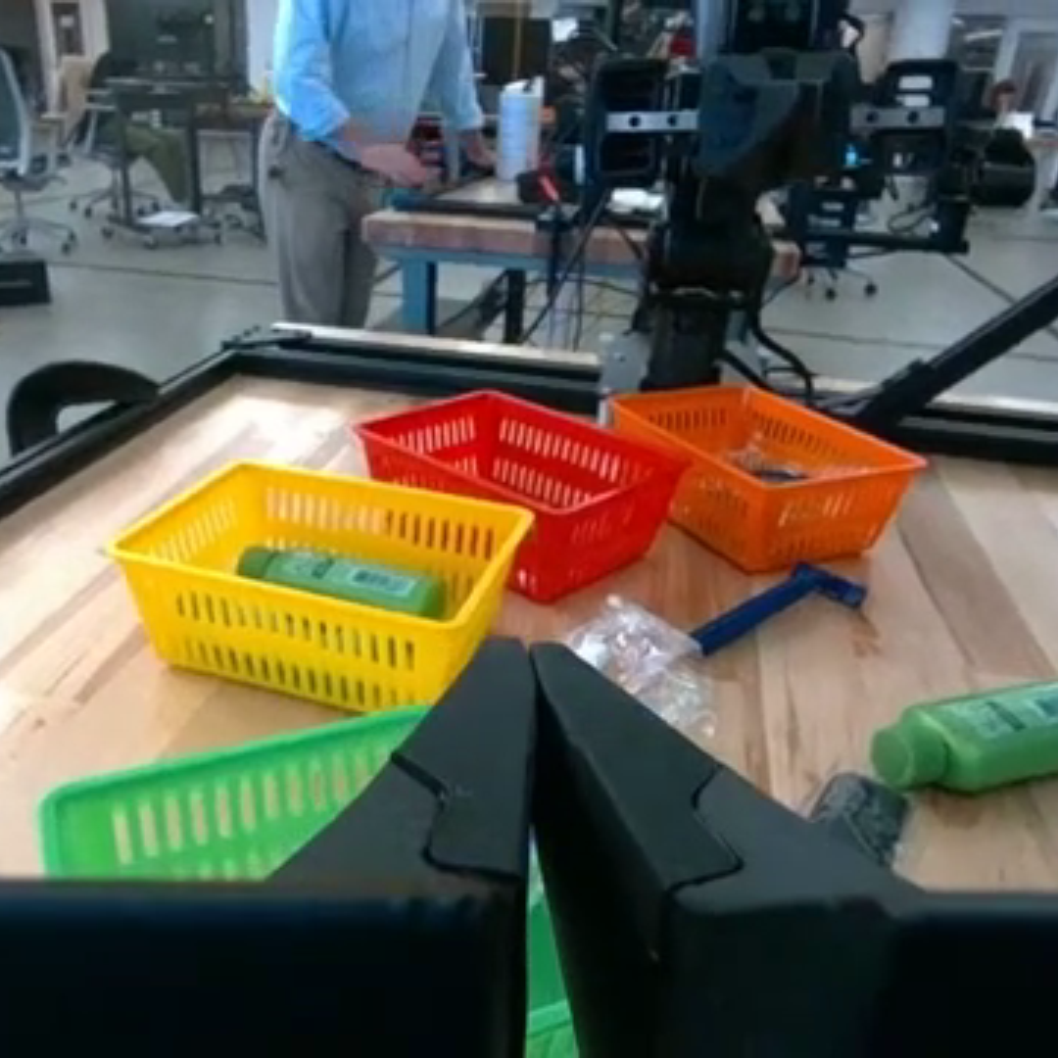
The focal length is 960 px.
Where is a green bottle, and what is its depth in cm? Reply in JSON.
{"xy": [991, 739], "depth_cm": 34.7}
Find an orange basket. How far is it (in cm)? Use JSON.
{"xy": [774, 524], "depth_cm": 49.0}
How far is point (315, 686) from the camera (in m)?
0.39
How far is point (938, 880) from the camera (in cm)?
31.6
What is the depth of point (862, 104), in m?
0.50
